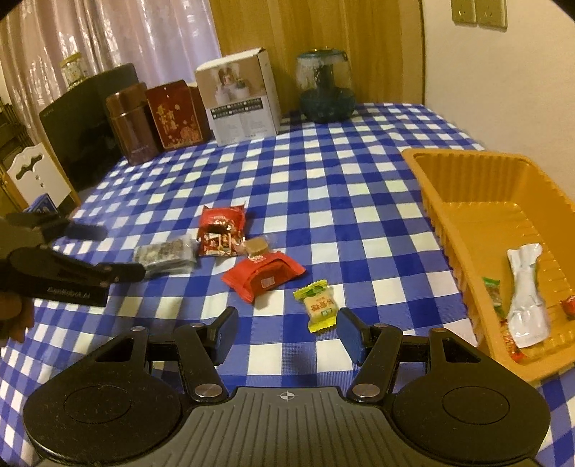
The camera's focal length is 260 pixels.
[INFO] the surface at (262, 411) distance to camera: 5 cm
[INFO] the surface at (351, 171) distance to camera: 38 cm
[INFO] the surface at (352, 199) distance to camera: 33 cm
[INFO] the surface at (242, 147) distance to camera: 51 cm
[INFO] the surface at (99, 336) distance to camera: 24 cm
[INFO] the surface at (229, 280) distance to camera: 26 cm
